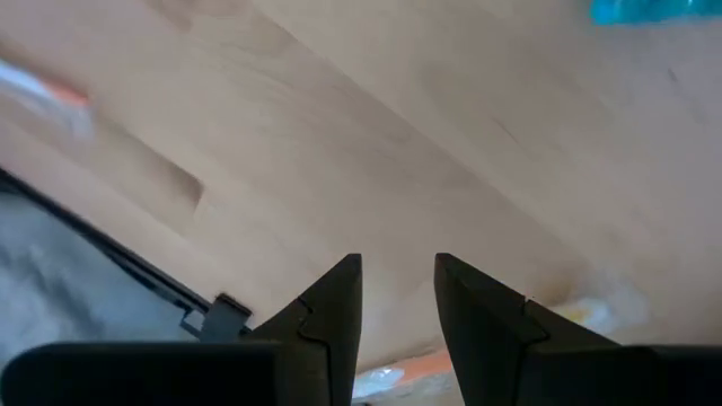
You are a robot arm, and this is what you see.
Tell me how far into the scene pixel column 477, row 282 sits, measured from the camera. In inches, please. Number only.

3.3

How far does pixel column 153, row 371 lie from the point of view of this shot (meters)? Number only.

0.035

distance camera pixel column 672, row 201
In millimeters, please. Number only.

136

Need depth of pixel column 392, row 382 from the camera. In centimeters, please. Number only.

24.6

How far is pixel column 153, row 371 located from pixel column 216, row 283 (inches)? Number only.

9.0

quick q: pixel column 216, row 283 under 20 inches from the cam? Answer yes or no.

yes

